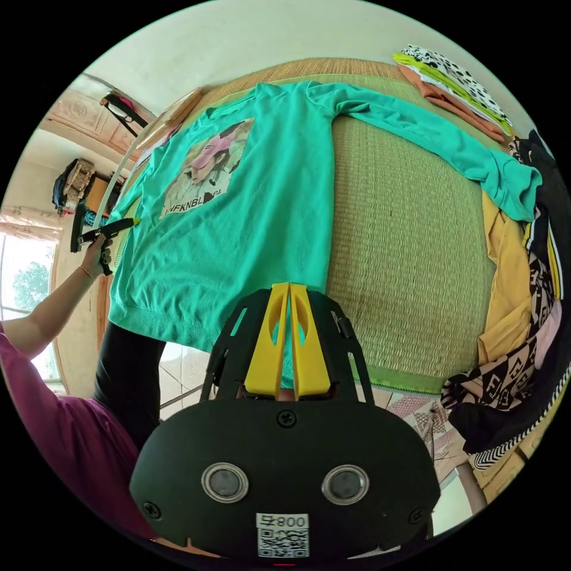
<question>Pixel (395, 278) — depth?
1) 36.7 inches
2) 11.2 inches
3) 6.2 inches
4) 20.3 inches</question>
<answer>3</answer>
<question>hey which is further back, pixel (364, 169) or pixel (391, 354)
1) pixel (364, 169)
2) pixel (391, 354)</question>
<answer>1</answer>
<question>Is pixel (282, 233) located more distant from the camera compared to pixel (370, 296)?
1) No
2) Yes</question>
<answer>2</answer>
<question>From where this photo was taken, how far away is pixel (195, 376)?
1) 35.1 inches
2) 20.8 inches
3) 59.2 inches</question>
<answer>1</answer>
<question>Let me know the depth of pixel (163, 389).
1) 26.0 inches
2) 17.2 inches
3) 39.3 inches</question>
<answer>3</answer>
